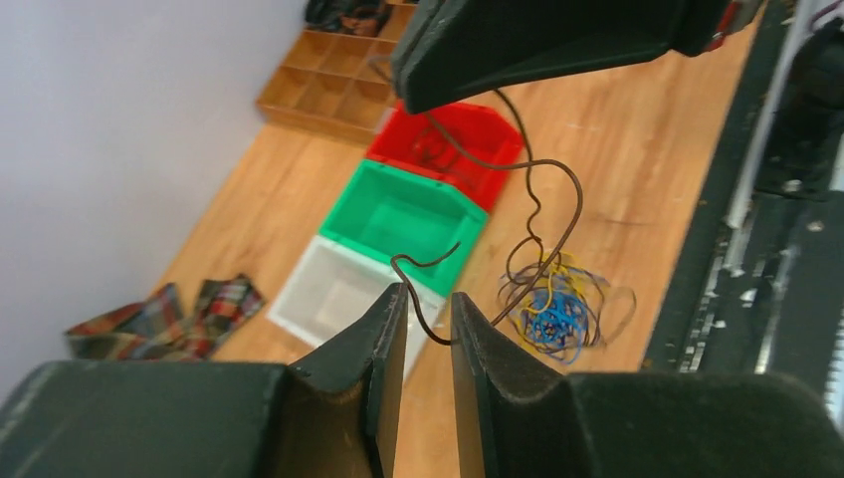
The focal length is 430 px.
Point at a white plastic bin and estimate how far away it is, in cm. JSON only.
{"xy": [338, 281], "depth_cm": 60.5}
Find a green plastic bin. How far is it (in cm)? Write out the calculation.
Position in the image: (399, 213)
Opposite edges: (345, 190), (470, 252)
Size in pixels = sqrt((470 - 345)^2 + (252 - 190)^2) = 140 px
Real size ≈ 18.3 cm
Distance = focal length * real size / size in pixels = 430 * 18.3 / 140 = 56.2 cm
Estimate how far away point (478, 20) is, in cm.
10.2
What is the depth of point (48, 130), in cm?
52.6
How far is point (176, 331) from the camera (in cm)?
63.9
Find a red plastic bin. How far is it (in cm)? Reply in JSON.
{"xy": [411, 146], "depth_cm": 64.4}
